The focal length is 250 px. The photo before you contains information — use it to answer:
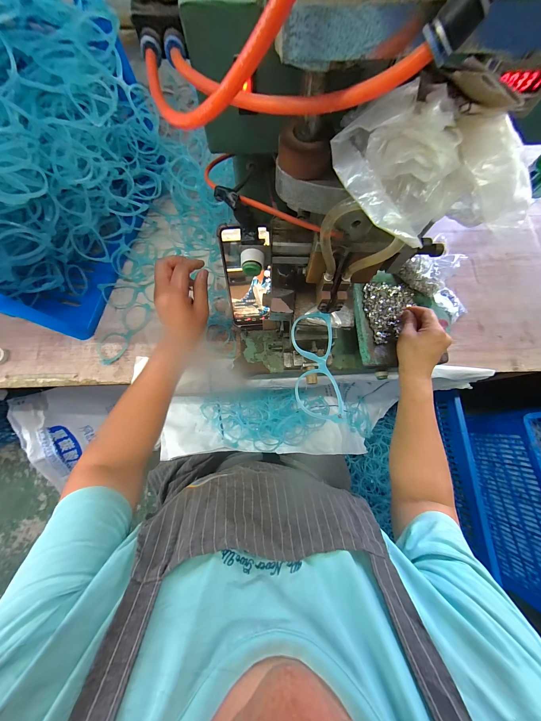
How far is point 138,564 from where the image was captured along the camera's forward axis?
0.204 metres

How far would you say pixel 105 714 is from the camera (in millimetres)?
137

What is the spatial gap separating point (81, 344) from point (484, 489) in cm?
150.8

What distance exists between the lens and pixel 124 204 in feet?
1.475

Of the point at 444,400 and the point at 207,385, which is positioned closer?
the point at 207,385

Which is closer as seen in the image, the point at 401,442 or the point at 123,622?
the point at 123,622

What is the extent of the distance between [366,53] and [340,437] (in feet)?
2.027

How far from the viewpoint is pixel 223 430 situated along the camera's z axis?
1.936 feet

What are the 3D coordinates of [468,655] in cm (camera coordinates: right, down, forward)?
(13.7, 20.5, 17.2)

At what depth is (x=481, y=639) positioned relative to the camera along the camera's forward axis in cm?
17.7

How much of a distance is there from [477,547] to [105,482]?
1.032m

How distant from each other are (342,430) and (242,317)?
39.8 centimetres

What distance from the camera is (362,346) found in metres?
0.423

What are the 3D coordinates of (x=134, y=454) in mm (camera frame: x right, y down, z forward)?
(-176, 122, 322)

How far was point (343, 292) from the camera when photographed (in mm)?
269

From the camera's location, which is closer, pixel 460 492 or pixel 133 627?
pixel 133 627

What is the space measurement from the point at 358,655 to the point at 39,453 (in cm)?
96.9

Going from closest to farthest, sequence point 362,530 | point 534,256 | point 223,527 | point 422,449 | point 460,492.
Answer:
point 223,527 < point 362,530 < point 422,449 < point 534,256 < point 460,492

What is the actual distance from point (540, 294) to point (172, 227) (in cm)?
80.8

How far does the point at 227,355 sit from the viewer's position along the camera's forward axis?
0.487 metres

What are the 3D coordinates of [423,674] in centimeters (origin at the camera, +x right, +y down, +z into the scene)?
(10.2, 20.8, 16.5)

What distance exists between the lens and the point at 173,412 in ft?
1.990

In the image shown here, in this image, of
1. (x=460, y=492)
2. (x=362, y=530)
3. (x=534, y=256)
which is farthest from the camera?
(x=460, y=492)
